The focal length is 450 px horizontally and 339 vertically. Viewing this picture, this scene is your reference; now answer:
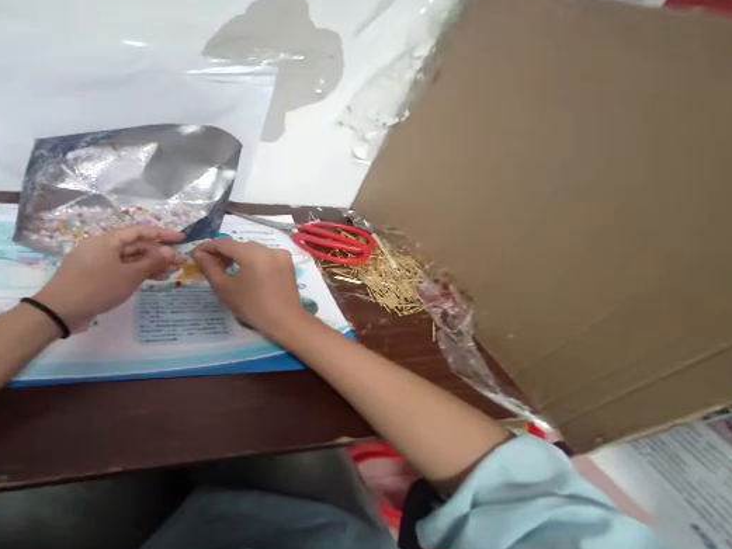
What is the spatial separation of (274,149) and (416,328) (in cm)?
31.4

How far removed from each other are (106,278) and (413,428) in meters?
0.254

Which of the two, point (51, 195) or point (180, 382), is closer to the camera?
point (180, 382)

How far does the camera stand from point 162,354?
333 millimetres

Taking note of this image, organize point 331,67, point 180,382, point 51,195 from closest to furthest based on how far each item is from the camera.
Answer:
point 180,382 → point 51,195 → point 331,67

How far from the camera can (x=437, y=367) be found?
0.437 m

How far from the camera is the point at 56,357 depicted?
300mm

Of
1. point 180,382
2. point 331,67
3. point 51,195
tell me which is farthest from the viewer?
point 331,67

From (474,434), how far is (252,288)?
0.201 m

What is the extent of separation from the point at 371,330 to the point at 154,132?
13.93 inches

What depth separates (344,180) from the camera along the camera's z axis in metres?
0.603

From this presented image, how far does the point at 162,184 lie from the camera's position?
478 millimetres

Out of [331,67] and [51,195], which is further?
[331,67]

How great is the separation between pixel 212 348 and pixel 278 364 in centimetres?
5.7

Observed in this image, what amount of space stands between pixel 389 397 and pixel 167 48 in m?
0.447

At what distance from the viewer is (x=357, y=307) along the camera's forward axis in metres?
0.466

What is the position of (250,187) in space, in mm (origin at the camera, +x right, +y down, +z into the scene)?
(-148, -149, 557)

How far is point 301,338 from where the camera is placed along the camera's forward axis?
0.344 metres

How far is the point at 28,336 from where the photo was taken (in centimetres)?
24.8

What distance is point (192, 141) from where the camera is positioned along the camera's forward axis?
46.8 centimetres

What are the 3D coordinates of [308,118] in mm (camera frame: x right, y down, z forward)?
(-66, -238, 501)

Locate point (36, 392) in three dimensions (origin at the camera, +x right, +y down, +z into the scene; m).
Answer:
(-0.227, 0.110, 0.276)
